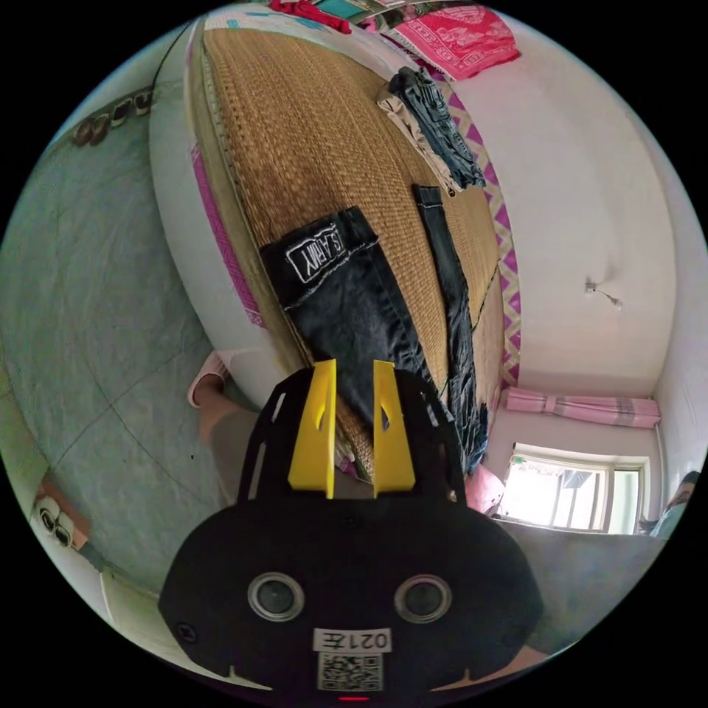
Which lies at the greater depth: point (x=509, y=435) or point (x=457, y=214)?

point (x=509, y=435)

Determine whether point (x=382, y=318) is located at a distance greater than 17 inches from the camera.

nope

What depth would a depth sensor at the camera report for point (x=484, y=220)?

about 39.1 inches

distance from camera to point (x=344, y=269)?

about 7.7 inches

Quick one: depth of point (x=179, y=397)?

about 26.8 inches

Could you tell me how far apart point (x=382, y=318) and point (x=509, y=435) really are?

about 89.0 inches

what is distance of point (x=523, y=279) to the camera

about 56.6 inches

